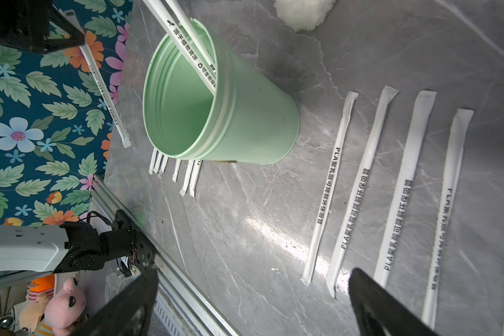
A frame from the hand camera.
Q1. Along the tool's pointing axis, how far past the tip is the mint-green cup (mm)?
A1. Approx. 102 mm.

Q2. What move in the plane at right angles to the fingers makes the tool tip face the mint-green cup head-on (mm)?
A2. Just 8 mm left and 45 mm up.

